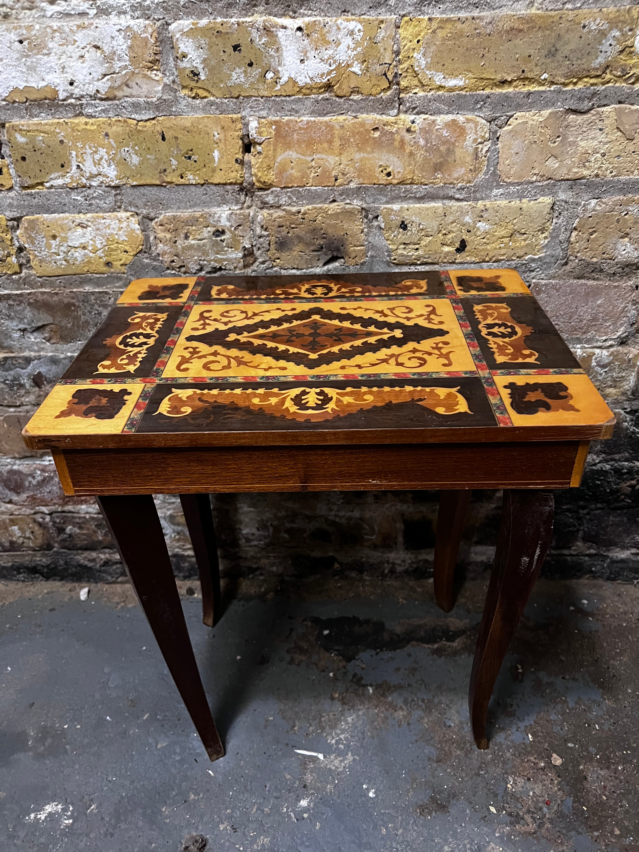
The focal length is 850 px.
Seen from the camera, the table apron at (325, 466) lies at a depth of 59.0 cm.
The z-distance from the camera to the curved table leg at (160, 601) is 66.9 cm.
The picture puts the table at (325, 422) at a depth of 57.4 cm.
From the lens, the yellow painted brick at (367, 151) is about 73.6 cm away.
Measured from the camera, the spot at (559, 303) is 80.3 cm away.
